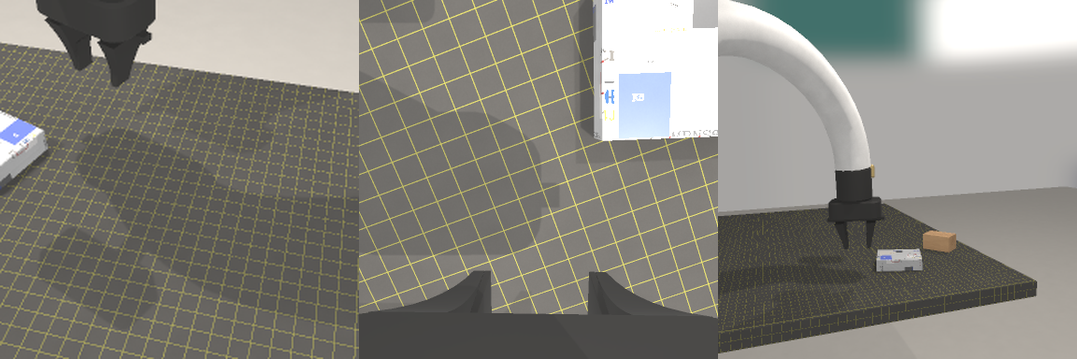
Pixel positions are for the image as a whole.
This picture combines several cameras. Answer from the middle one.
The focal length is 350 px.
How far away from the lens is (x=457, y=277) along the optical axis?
189mm

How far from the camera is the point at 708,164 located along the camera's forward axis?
0.181m

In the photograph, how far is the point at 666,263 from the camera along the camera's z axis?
0.622 ft

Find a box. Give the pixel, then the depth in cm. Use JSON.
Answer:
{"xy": [683, 68], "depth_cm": 15.0}

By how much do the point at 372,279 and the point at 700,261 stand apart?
176 mm

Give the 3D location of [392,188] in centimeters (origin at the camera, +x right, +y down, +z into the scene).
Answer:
(-7.5, 0.5, 18.0)

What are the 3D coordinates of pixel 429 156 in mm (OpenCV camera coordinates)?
(-55, -12, 178)

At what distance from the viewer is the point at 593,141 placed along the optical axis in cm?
17.8

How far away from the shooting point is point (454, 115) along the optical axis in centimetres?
17.4

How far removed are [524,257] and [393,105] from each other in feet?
0.336

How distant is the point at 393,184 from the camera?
0.180m

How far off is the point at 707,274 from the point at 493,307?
0.117 meters

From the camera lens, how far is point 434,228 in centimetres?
18.4

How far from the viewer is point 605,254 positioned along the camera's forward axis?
0.188 metres
